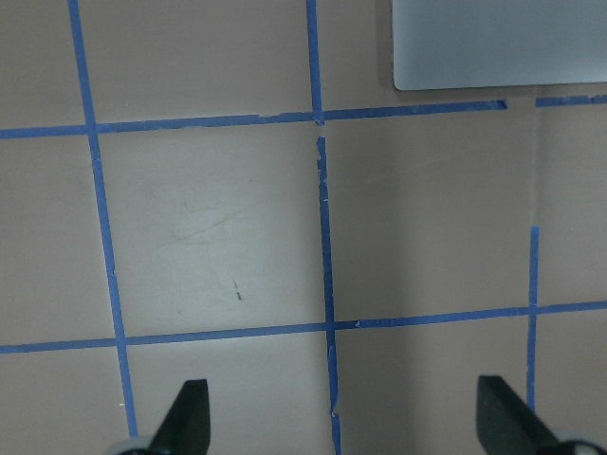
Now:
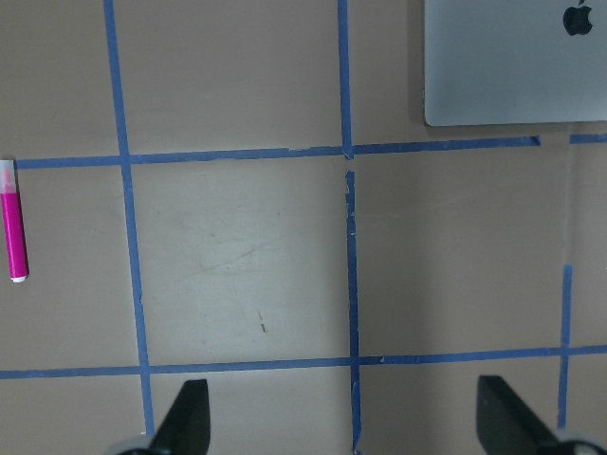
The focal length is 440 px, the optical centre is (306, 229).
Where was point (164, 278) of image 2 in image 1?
[137, 249]
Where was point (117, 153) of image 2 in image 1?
[83, 122]
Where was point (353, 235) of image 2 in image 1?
[325, 201]
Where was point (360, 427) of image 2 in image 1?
[337, 391]
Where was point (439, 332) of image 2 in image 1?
[412, 295]
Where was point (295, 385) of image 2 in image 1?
[272, 351]
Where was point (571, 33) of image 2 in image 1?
out of view
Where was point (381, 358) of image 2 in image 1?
[357, 322]
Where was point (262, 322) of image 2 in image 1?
[237, 291]
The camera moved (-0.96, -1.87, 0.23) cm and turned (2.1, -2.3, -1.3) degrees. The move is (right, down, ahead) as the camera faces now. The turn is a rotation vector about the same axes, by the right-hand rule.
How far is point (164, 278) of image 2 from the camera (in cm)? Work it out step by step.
In image 1: (137, 249)
Lens distortion: small
With the camera's turn undone = (137, 249) rotated by (-2.1, 2.3, 1.3) degrees = (156, 261)
Disparity in y = 261 - 278 = -17 px
Pixels from centre = 261 - 229 = 32 px
Depth = (focal length * move down - pixels from centre * move ahead) / disparity = (440 * (-1.87) - 32 * 0.23) / (-17) = (-822.8 - 7.36) / (-17) = -830.16 / (-17) = 48.8 cm
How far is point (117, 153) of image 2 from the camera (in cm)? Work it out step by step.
In image 1: (83, 122)
Lens distortion: small
With the camera's turn undone = (83, 122) rotated by (-2.1, 2.3, 1.3) degrees = (109, 136)
Disparity in y = 136 - 153 = -17 px
Pixels from centre = 136 - 229 = -93 px
Depth = (focal length * move down - pixels from centre * move ahead) / disparity = (440 * (-1.87) - (-93) * 0.23) / (-17) = (-822.8 - (-21.39)) / (-17) = -801.41 / (-17) = 47.1 cm
